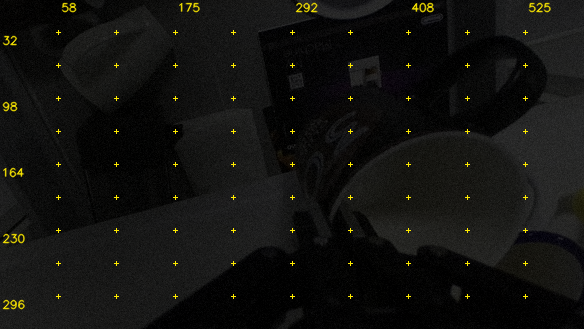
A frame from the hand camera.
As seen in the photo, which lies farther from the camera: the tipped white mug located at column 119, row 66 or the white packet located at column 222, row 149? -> The white packet.
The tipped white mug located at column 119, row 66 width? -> Roughly 10.3 cm.
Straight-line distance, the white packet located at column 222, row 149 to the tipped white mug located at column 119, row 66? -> Roughly 14.2 cm.
